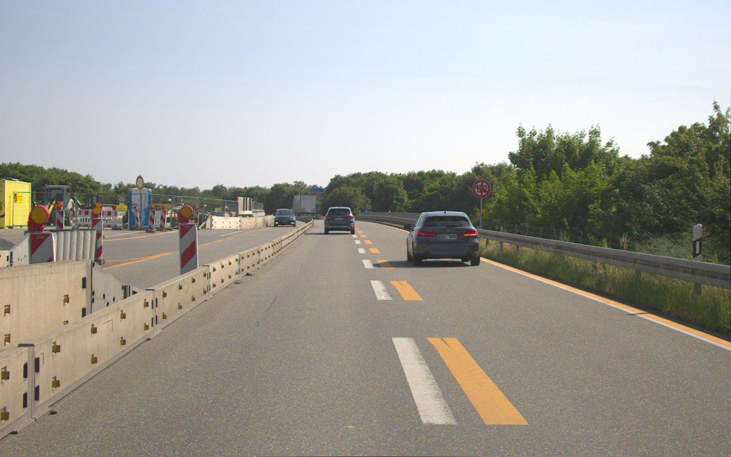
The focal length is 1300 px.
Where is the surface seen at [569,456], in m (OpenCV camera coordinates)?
(1.28, 1.44, 8.11)

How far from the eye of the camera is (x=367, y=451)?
821 centimetres

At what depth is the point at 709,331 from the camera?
16.4m

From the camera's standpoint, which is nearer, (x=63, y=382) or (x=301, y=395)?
(x=63, y=382)

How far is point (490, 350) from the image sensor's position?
14015 mm

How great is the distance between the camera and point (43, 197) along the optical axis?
75.0 meters

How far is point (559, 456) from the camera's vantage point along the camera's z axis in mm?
8052

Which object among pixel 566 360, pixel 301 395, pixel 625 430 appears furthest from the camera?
pixel 566 360

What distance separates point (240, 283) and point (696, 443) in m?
16.7

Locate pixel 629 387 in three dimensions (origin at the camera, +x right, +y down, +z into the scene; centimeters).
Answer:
(229, 140, 1120)

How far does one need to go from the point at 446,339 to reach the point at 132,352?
386 centimetres

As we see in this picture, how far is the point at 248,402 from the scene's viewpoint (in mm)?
10247

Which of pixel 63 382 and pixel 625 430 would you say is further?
pixel 63 382

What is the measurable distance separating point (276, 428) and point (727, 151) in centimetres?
3129

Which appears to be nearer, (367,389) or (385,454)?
(385,454)

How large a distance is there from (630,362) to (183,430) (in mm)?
5695

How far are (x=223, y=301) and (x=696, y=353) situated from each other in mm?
8732

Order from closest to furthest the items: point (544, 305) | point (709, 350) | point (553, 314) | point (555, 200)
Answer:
point (709, 350) < point (553, 314) < point (544, 305) < point (555, 200)

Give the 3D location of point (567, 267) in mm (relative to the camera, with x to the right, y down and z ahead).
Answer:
(4567, 957, 29149)

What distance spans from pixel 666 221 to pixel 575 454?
29784mm

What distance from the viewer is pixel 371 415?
9.57 m

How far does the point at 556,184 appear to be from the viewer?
65.4 meters

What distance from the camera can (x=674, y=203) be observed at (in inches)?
1467
